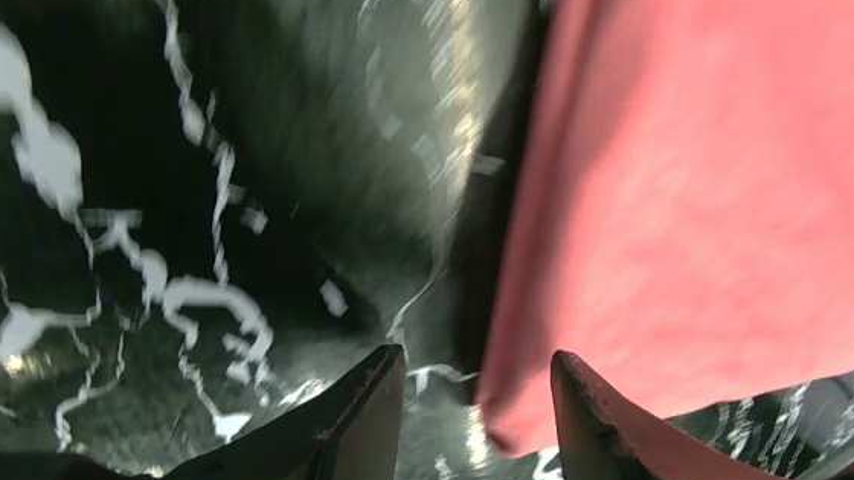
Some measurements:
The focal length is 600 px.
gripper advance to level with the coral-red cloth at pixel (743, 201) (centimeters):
5.5
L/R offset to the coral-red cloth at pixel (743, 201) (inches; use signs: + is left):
-3.2
